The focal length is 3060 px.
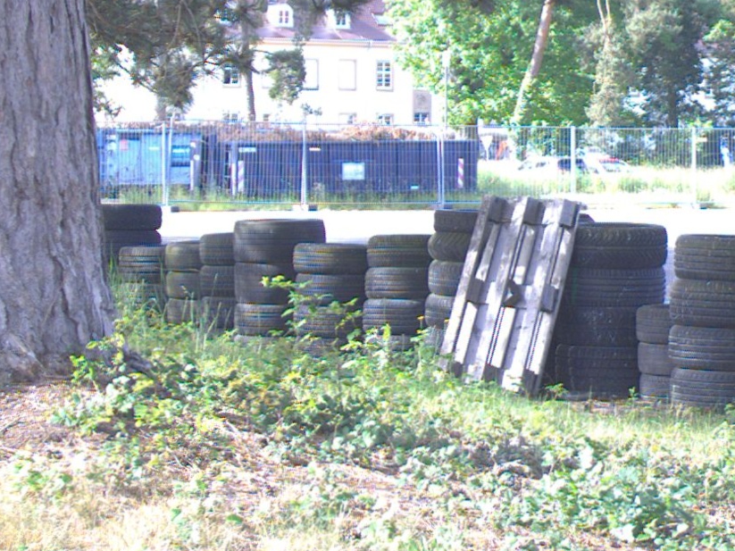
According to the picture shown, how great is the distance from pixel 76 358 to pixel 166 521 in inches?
67.2

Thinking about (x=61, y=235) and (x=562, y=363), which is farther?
(x=562, y=363)

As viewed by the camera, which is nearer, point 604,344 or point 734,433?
point 734,433

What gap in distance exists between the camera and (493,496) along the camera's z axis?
33.0ft

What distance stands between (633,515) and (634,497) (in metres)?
0.98

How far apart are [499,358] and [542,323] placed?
1.28ft

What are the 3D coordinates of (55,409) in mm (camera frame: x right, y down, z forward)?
(-1087, 464, 10716)

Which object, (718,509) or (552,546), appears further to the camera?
(718,509)

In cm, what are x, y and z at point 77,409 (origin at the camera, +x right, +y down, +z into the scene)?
(-101, 46, 1068)

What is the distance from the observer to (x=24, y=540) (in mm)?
9060

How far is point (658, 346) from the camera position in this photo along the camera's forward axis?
17.7m

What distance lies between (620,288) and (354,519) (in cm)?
844

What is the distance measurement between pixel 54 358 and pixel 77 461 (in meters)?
0.73

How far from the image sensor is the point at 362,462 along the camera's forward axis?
10383 millimetres

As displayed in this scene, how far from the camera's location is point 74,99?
435 inches

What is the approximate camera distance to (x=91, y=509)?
31.0ft

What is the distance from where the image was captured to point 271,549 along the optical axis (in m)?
9.12

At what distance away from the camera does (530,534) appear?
368 inches

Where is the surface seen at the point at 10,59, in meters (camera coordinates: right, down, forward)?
(-1.27, -0.77, 10.95)

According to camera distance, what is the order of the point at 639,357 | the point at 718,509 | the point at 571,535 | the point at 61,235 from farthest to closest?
the point at 639,357 > the point at 61,235 > the point at 718,509 > the point at 571,535

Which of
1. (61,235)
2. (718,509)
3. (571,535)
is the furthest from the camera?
(61,235)

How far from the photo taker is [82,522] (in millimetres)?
9338

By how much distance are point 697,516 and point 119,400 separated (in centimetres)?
232
